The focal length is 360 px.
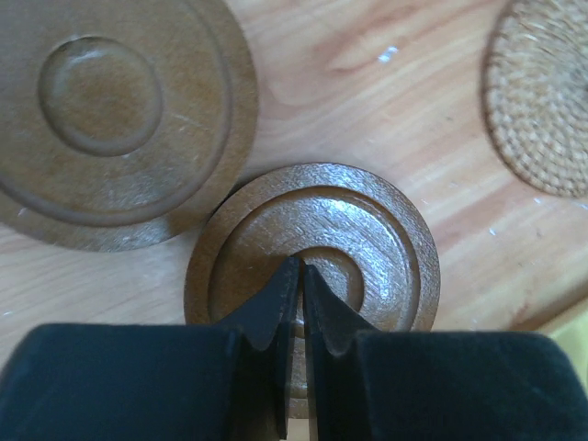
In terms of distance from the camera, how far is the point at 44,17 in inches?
4.61

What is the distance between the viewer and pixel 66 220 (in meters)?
0.128

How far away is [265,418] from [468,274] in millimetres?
143

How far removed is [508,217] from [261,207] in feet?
0.407

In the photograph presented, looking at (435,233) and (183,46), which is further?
(435,233)

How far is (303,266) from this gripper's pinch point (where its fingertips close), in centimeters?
0.6

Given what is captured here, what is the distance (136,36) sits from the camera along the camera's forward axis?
12.4 cm

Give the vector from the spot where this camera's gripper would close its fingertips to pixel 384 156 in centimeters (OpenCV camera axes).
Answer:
(3.8, -4.8, 0.9)

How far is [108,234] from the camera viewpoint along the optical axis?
133mm

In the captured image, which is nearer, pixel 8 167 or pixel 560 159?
pixel 8 167

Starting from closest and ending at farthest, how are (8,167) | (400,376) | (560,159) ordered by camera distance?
(400,376), (8,167), (560,159)

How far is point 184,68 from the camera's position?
128 mm

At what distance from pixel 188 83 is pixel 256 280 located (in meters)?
0.079

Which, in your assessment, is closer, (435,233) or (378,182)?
(378,182)

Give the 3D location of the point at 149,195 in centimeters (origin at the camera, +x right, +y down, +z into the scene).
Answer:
(-5.7, -1.1, 13.5)

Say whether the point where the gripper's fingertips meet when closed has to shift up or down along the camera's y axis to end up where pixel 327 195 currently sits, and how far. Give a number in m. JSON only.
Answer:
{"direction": "up", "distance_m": 0.030}

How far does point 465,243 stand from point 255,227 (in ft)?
0.338

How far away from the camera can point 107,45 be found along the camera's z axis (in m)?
0.122

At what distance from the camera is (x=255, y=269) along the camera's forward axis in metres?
0.144

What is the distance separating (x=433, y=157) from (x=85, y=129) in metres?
0.142

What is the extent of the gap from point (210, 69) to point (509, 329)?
0.189m

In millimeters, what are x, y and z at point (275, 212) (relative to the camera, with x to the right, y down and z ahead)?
(-10, -4, 141)

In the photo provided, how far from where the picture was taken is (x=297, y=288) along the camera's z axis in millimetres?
122

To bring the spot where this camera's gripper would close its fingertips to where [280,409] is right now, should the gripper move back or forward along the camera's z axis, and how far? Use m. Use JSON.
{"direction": "back", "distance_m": 0.064}

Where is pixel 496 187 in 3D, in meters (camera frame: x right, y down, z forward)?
(0.096, -0.017, 0.173)

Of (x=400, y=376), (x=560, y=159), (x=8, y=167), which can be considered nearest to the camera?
(x=400, y=376)

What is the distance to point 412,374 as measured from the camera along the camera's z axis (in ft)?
0.103
